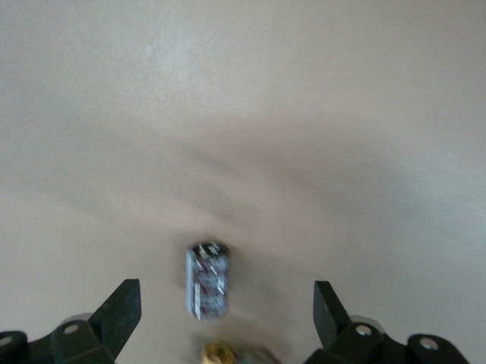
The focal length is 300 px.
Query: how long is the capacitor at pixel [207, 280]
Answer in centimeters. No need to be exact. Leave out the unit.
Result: 5
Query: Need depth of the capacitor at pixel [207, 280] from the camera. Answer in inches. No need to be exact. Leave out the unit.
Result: 8
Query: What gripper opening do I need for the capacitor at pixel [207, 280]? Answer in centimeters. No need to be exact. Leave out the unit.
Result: 3
